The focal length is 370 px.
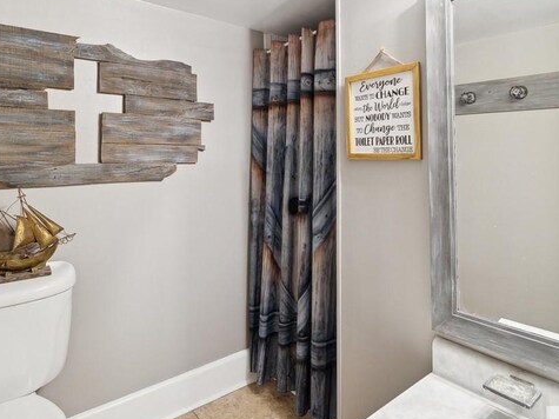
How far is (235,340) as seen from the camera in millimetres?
2257

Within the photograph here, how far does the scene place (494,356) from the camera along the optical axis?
100 centimetres

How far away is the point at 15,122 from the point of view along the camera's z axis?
1534mm

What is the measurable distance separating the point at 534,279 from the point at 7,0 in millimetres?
2121

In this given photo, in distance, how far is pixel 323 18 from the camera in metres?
1.91

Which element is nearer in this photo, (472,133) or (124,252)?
(472,133)

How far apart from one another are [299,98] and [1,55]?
4.23 ft

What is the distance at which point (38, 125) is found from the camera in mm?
1577

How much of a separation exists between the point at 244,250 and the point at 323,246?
2.20 feet

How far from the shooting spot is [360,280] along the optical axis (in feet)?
4.71

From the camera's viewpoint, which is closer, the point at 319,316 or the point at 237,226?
the point at 319,316

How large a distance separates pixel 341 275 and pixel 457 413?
2.16 feet

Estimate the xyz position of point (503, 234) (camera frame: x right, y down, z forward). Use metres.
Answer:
(0.62, 0.07, 1.00)

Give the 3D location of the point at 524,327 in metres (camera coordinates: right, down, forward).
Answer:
(0.65, 0.32, 0.96)

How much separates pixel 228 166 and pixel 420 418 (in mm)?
1588

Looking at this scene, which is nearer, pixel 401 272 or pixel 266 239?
pixel 401 272

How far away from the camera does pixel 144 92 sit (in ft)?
5.99

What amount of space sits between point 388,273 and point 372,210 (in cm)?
24

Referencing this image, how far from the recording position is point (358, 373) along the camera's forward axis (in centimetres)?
148

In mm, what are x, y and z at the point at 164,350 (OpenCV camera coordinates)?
(-612, 750, 1980)

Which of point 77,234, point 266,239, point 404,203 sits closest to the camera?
point 404,203

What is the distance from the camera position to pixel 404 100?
121cm

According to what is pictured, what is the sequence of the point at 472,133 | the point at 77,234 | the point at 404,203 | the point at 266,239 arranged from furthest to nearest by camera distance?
the point at 266,239
the point at 77,234
the point at 404,203
the point at 472,133
